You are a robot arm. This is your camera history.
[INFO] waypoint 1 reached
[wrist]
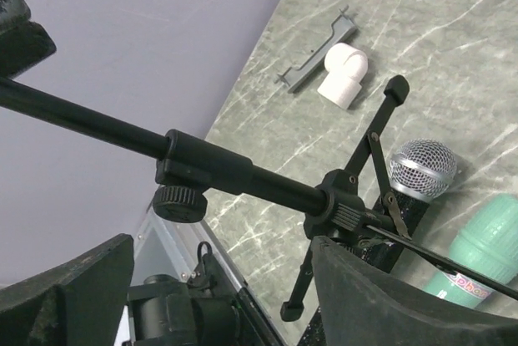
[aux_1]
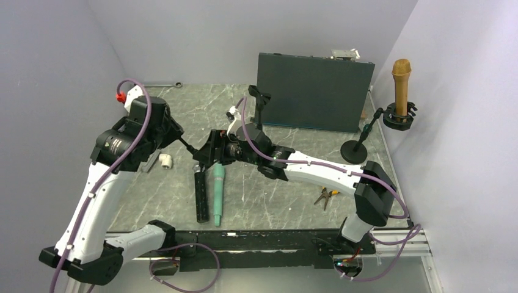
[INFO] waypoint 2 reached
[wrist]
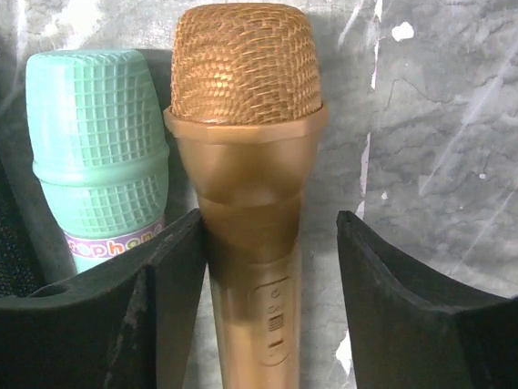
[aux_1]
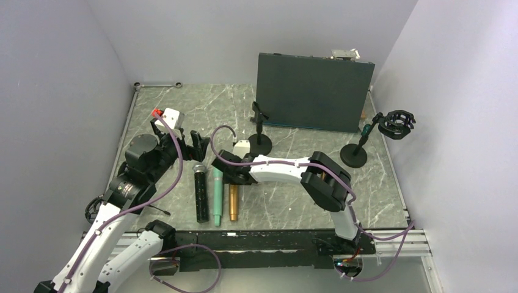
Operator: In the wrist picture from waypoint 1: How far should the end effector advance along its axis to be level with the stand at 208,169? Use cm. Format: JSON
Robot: {"estimate_cm": 2.7}
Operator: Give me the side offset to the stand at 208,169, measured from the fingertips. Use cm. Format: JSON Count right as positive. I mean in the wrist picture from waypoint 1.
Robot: {"right_cm": -0.6}
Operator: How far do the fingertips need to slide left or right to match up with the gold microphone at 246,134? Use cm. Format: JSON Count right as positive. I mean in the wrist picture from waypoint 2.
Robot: {"right_cm": -0.5}
